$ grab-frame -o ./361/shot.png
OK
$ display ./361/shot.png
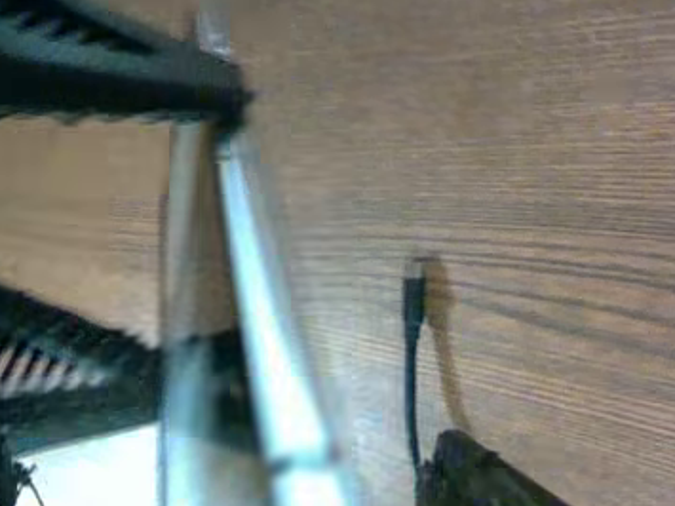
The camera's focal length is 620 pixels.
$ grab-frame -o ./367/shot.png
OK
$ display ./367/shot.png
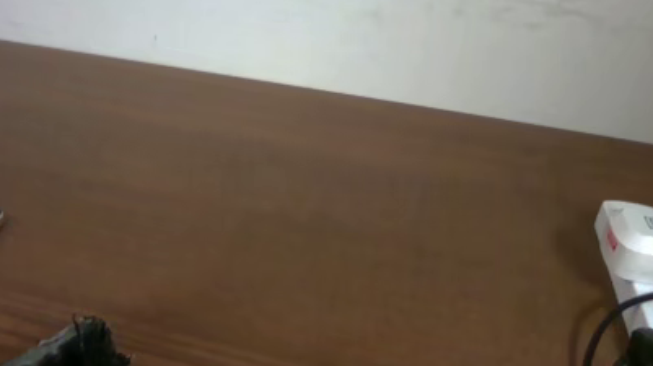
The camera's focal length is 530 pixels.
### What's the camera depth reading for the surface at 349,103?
about 0.617 m

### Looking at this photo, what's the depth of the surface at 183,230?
about 0.402 m

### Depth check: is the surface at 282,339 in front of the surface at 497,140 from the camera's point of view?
yes

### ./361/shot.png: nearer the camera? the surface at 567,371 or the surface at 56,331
the surface at 56,331

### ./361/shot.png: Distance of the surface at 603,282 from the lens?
about 0.234 m

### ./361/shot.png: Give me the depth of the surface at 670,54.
about 0.217 m

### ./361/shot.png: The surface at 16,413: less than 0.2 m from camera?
yes

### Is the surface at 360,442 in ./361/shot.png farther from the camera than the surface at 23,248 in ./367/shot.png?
no

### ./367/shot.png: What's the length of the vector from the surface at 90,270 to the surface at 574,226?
about 0.373 m

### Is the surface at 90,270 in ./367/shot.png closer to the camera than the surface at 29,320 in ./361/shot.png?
no

